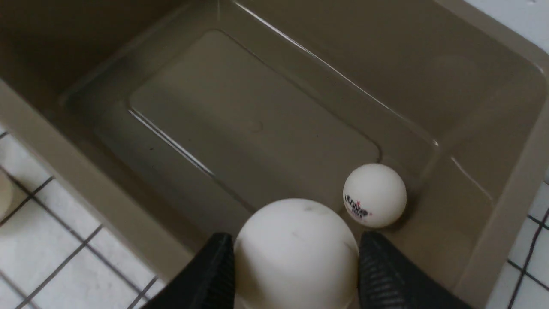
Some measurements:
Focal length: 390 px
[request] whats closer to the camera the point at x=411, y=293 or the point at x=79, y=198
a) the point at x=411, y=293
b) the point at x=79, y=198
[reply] a
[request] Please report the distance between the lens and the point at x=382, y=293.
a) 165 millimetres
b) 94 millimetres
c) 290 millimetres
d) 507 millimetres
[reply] b
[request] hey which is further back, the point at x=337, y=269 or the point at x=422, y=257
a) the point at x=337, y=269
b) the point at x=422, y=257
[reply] b
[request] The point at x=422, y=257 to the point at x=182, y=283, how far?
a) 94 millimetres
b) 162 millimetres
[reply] b
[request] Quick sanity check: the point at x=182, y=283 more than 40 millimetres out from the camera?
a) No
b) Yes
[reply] b
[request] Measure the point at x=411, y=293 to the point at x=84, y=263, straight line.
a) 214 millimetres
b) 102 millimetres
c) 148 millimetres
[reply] a
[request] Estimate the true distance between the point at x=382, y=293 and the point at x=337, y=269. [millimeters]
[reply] 16 millimetres
